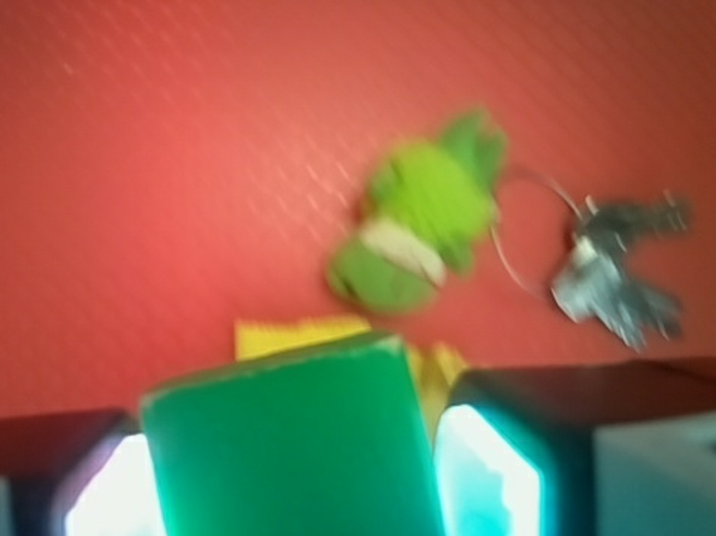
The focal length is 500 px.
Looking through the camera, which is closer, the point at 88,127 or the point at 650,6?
the point at 88,127

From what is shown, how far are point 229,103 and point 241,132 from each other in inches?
0.47

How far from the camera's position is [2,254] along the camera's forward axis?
17.2 centimetres

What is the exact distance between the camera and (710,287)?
21.1cm

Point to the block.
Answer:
(295, 487)

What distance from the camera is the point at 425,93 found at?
0.636 feet

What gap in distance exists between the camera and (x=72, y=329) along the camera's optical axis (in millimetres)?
176

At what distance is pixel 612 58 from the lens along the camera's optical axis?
8.07 inches

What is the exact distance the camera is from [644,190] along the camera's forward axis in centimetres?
20.7

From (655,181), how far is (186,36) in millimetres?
196

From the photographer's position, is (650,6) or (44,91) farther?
(650,6)

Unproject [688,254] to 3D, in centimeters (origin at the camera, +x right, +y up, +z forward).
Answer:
(13.6, 0.6, 21.0)

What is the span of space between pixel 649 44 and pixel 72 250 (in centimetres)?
24.8

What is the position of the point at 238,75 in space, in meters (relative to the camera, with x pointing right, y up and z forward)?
(-0.045, 0.074, 0.184)

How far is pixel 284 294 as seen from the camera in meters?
0.19

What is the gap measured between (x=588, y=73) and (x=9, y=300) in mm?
246

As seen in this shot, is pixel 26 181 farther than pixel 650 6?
No

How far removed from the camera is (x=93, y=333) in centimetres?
17.7
